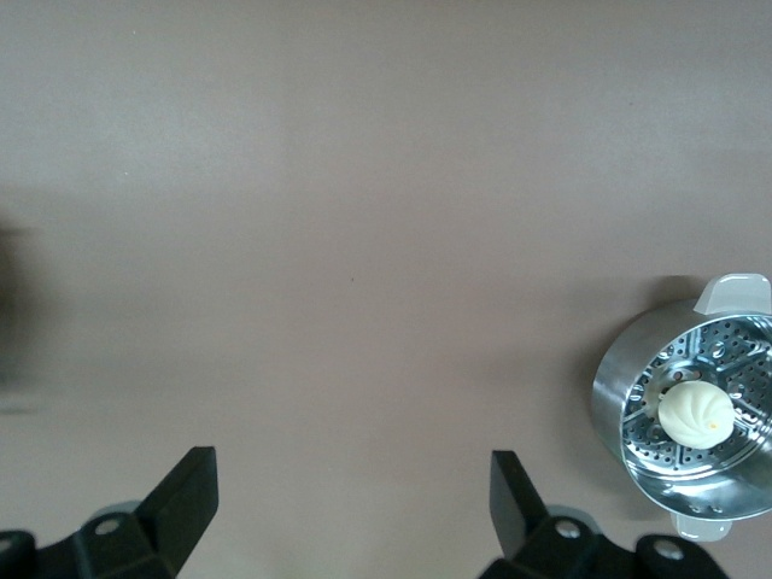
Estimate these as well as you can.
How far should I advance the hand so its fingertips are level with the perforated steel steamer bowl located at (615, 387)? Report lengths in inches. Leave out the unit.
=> 13.2
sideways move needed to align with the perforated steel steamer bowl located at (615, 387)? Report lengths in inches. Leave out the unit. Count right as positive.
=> 10.3
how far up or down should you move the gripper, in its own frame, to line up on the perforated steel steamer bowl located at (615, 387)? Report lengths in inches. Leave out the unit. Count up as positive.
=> -3.4
